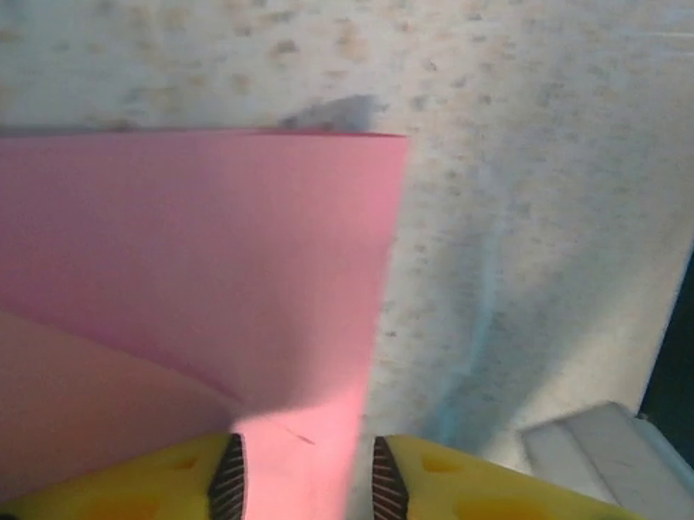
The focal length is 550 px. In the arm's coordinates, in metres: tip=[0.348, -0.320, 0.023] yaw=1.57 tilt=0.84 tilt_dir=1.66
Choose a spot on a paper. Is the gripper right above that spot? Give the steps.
Paper: at (71, 306)
Going straight down, the gripper lands at: (265, 431)
Error right in the image ≈ -0.030 m
Error up in the image ≈ 0.037 m
Image right, in the arm's axes = (cos(yaw), sin(yaw)) = (cos(1.57), sin(1.57)) = (0.001, 1.000)
Image up, in the arm's axes = (-sin(yaw), cos(yaw)) = (-1.000, 0.001)
Move = error right · image right + error up · image up = -0.030 · (0.001, 1.000) + 0.037 · (-1.000, 0.001) = (-0.037, -0.030) m
Target = tip + move = (0.348, -0.320) + (-0.037, -0.030) = (0.311, -0.350) m
Length of the move = √((-0.037)² + (-0.030)²) = 0.048 m
Lined up (within 0.02 m)? 0.048 ≥ 0.02, so no
